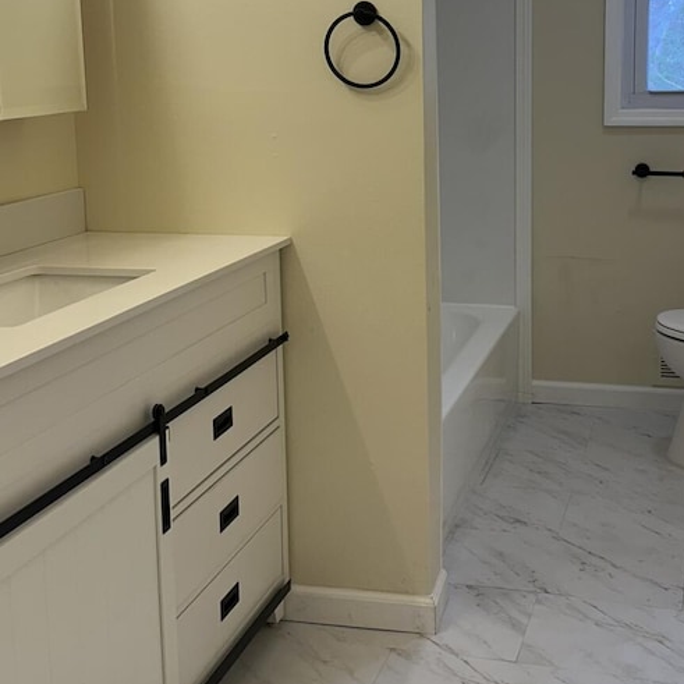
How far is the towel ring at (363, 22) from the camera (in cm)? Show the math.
Endpoints: (362, 0), (362, 94)
Real span: about 19.7 cm
Apparent span = 94 - 0 = 94 px
Focal length: about 1080 px
Distance from the camera = focal length * real span / apparent span = 1080 * 19.7 / 94 = 226.3 cm
